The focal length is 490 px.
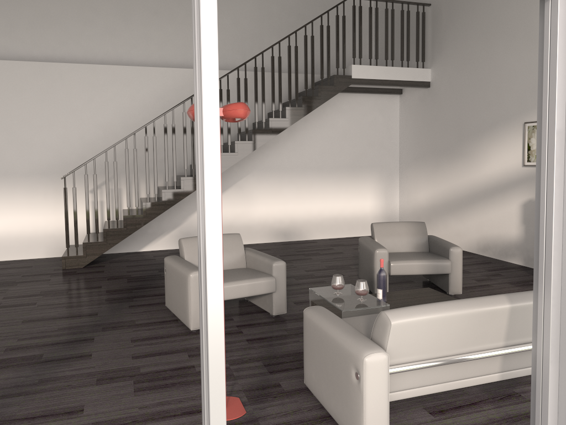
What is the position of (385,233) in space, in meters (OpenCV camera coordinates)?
(1.20, 0.47, 5.74)

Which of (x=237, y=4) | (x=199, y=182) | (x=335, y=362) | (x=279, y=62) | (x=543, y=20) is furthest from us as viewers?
(x=237, y=4)

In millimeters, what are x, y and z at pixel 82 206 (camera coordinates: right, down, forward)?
(-3174, 199, 7739)

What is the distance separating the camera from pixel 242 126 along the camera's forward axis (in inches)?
334

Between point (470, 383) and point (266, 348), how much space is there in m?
1.62

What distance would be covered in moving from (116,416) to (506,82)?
635 cm

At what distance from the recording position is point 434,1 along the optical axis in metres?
8.28

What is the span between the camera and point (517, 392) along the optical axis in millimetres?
3074

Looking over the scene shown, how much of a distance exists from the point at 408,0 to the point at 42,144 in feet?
22.3

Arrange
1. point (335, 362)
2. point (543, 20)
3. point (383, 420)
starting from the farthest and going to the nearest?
point (335, 362), point (383, 420), point (543, 20)

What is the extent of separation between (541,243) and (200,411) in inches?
81.8

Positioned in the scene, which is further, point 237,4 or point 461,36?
point 237,4

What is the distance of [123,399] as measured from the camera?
10.00 ft

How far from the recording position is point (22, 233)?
7.50 meters

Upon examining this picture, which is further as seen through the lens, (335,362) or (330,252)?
(330,252)

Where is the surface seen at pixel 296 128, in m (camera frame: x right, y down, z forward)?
(0.24, -1.17, 8.79)

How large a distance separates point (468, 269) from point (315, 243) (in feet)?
9.44

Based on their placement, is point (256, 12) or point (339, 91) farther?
point (256, 12)

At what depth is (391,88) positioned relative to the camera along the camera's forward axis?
363 inches

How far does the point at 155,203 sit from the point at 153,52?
327 centimetres

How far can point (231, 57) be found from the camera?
9.35 metres

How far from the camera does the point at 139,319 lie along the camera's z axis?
4581mm

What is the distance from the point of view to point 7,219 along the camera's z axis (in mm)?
7420
